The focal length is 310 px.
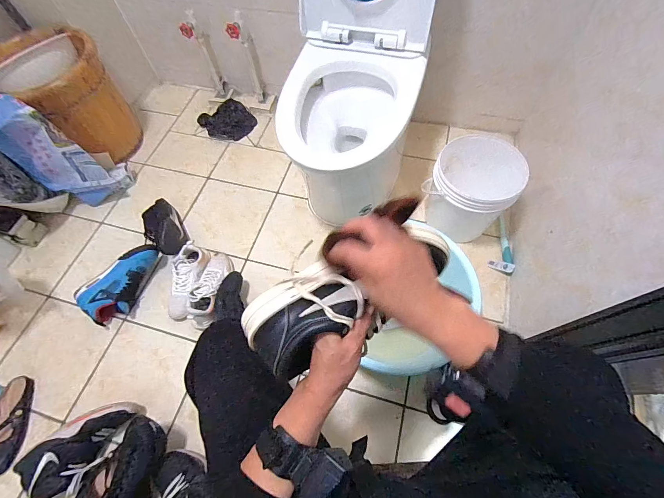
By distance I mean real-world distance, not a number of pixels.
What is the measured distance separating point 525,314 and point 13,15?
1.94 metres

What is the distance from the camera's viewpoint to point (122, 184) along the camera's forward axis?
3.910 feet

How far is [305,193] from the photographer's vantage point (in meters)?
1.20

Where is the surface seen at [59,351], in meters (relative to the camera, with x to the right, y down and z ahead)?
(-0.880, 0.332, 1.004)

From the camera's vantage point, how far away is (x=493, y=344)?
11.37 inches

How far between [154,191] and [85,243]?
0.30 m

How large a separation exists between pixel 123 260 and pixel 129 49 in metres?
0.99

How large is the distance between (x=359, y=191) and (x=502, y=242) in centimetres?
51.5

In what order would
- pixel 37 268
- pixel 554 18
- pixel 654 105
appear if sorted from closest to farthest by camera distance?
1. pixel 654 105
2. pixel 554 18
3. pixel 37 268

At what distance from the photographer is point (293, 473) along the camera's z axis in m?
0.32

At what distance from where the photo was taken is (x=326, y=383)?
1.078ft

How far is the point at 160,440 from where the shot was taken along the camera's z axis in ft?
2.46

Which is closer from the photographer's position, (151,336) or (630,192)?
(630,192)

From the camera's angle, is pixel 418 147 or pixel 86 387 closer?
pixel 86 387

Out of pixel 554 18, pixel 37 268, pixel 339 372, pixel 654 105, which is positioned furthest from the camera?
pixel 37 268

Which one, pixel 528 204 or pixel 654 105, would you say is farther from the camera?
pixel 528 204

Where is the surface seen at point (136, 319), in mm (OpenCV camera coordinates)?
(-630, 227, 1000)

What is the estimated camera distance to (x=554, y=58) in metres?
0.98

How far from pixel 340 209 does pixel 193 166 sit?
2.162 feet

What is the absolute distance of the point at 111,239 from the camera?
1097mm

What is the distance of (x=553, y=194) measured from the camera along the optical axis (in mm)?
878

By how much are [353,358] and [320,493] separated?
12.8 cm

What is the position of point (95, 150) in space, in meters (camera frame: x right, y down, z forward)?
(-0.848, -0.353, 1.117)
